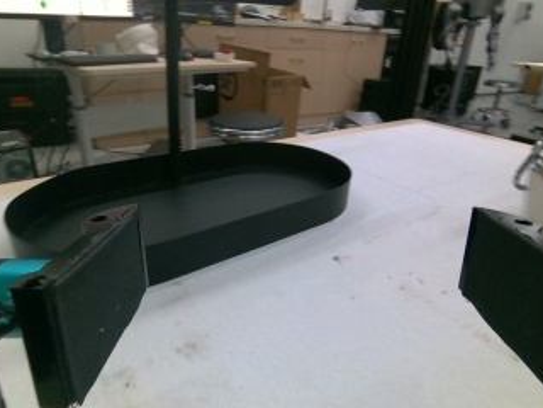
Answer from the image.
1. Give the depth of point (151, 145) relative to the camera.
8.2 feet
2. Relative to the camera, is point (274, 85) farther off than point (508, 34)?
no
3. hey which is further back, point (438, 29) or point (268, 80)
point (438, 29)
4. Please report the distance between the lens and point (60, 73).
7.6 feet
